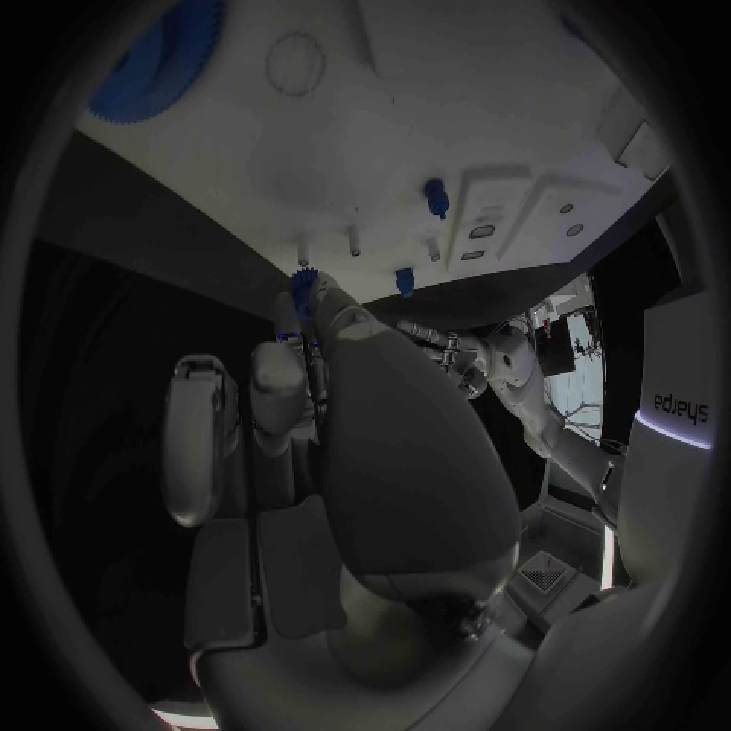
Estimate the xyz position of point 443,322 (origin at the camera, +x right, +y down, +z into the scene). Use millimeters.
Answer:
(202, -85, 471)

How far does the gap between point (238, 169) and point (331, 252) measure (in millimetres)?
98

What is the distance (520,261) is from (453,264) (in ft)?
0.358

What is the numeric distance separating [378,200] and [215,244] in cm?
12.2

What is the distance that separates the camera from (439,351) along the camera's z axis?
0.324 metres

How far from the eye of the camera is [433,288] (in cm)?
27.9

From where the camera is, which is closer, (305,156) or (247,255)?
(305,156)

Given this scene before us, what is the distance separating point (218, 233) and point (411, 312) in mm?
323

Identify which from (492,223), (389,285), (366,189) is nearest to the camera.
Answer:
(366,189)

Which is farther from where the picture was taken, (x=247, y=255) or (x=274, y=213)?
(x=247, y=255)

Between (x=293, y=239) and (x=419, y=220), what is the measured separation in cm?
9.9

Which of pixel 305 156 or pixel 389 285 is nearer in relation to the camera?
pixel 305 156

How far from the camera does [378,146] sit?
84mm

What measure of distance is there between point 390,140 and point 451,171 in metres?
0.046

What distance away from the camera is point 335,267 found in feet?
0.619

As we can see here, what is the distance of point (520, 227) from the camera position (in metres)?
0.138

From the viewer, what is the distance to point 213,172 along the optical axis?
0.233 ft

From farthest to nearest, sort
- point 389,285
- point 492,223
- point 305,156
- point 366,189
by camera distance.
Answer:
point 389,285, point 492,223, point 366,189, point 305,156

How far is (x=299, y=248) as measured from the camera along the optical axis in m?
0.152

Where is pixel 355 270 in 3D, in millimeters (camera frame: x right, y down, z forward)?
(-5, -79, 202)

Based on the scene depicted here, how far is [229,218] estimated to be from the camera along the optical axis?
10.2 centimetres

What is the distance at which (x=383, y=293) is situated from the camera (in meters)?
0.267

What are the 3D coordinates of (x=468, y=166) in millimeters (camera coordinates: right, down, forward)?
(68, -101, 95)
